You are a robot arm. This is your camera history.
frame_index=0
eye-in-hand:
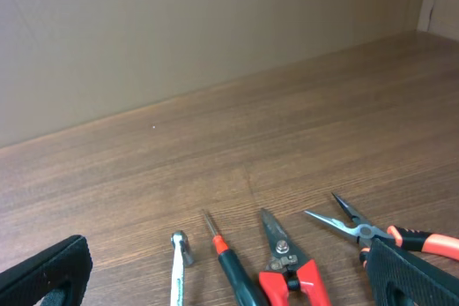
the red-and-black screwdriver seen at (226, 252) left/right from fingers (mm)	left by 2
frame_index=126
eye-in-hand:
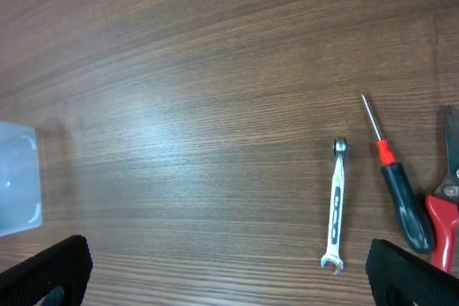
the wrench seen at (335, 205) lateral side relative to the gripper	right
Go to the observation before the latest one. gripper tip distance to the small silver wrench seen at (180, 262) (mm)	190
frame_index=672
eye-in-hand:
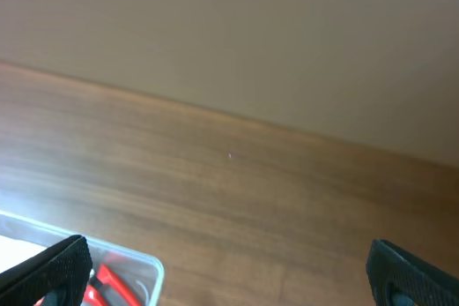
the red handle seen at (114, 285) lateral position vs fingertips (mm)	left by 168
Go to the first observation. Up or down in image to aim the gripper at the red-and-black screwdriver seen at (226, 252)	down
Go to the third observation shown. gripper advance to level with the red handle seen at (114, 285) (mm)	220
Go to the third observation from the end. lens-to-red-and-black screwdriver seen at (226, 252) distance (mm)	271
